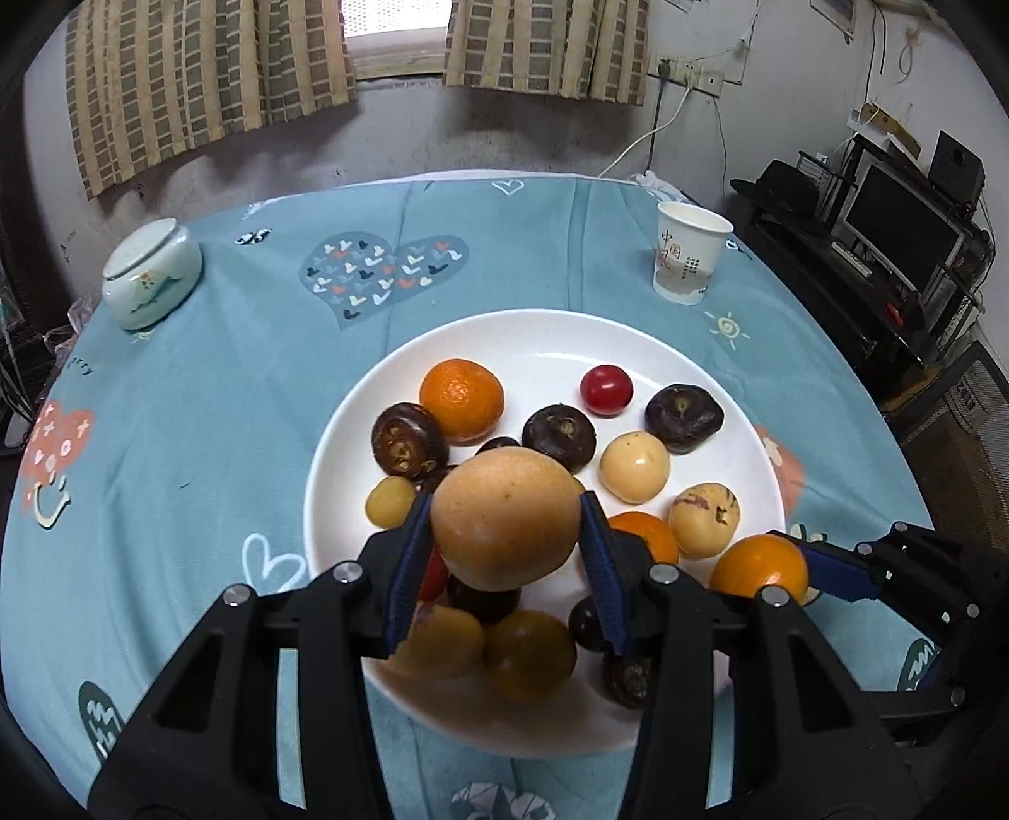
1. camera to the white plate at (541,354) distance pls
The white plate at (541,354) sits about 10.1 inches away.
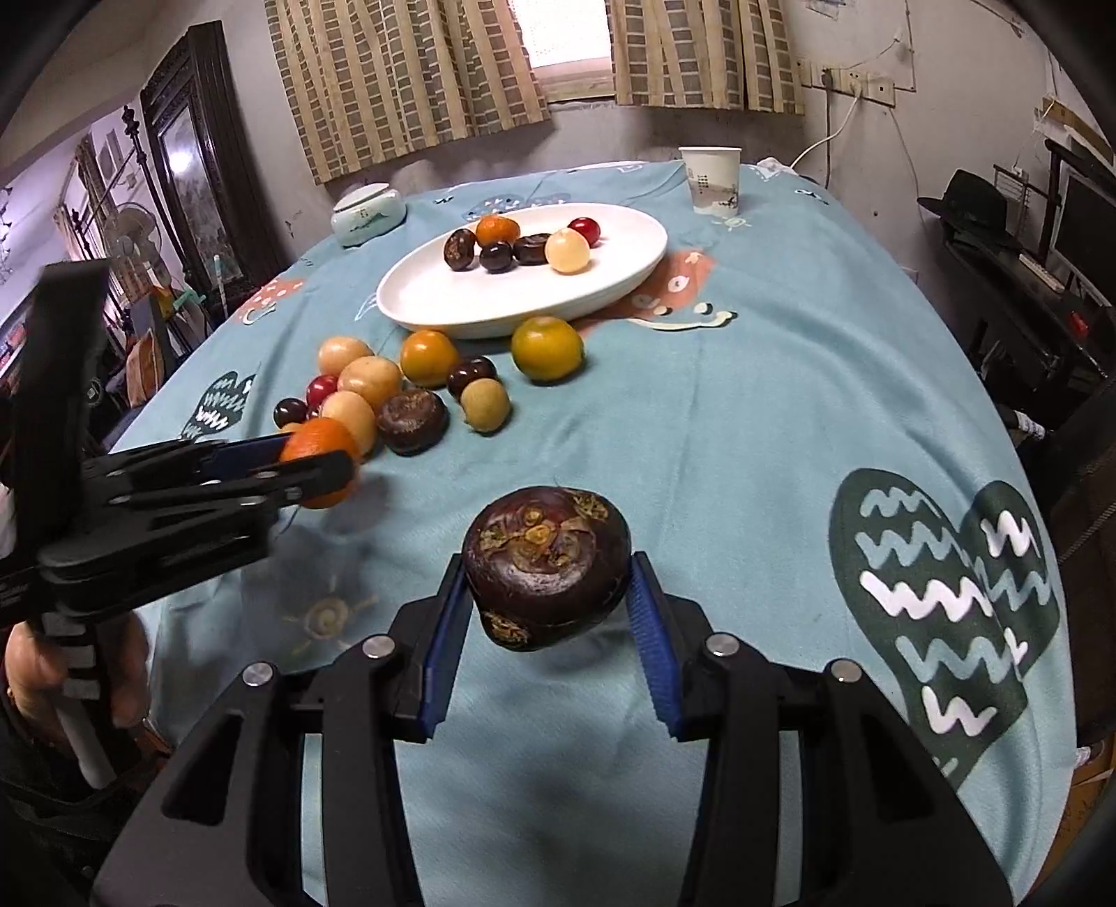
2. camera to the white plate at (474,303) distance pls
The white plate at (474,303) sits about 13.4 inches away.
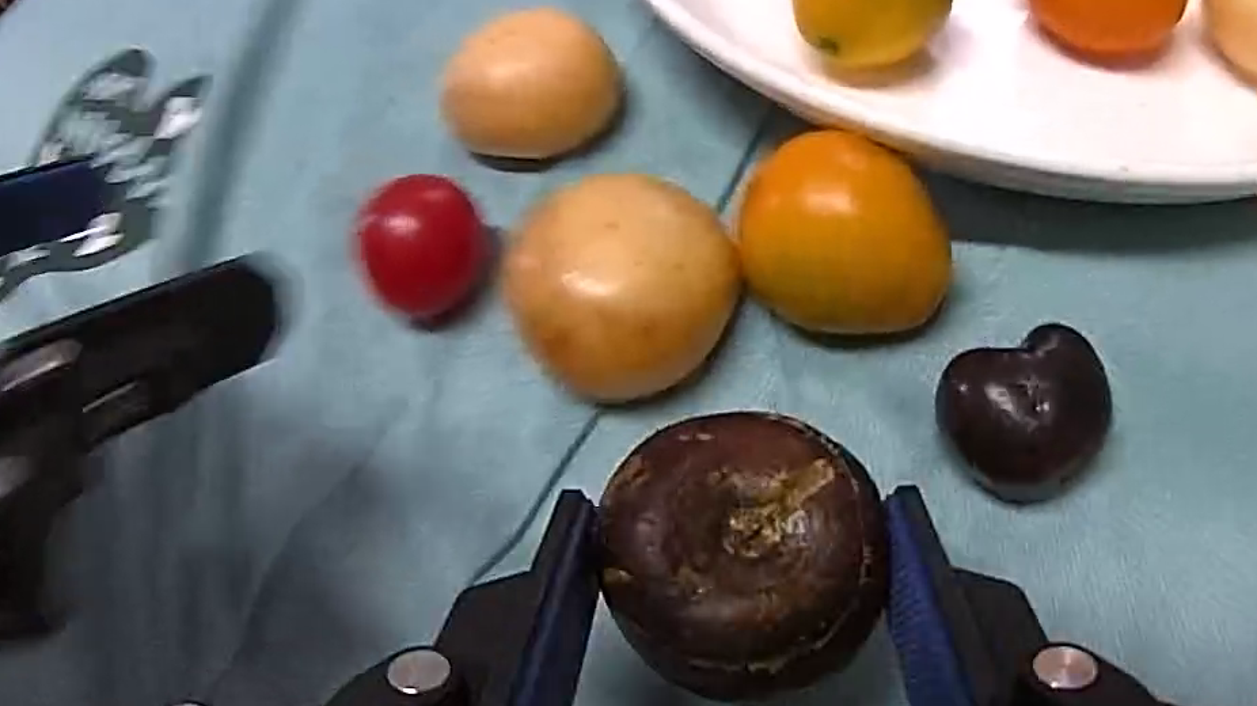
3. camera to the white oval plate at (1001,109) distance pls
The white oval plate at (1001,109) sits about 7.5 inches away.
